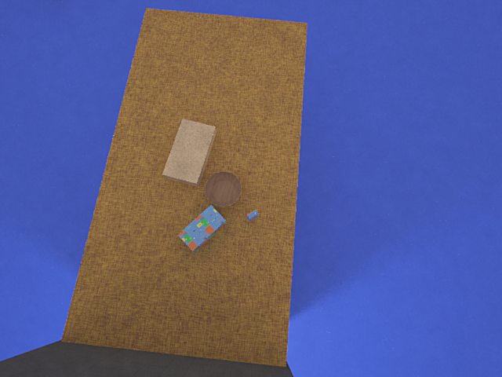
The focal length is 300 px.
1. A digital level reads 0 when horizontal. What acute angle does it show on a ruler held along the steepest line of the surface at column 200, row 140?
0°
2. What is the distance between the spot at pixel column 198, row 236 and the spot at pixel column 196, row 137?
37.0 cm
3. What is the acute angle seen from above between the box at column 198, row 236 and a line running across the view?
44°
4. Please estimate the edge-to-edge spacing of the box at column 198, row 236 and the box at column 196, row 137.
9.4 cm
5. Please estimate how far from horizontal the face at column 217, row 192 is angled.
0°
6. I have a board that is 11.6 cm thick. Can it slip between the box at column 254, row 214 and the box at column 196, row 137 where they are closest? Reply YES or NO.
YES
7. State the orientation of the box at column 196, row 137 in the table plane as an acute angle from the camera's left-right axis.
75°
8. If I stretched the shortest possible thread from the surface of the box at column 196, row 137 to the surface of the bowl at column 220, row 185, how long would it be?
2.9 cm
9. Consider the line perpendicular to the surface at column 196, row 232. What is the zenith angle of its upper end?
0°
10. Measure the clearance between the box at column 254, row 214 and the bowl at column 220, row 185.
6.3 cm
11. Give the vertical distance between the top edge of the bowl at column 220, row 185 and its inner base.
3.3 cm
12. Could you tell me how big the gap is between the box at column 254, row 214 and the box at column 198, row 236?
7.4 cm
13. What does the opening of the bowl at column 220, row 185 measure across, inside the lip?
12.9 cm
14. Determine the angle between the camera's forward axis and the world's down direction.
16°
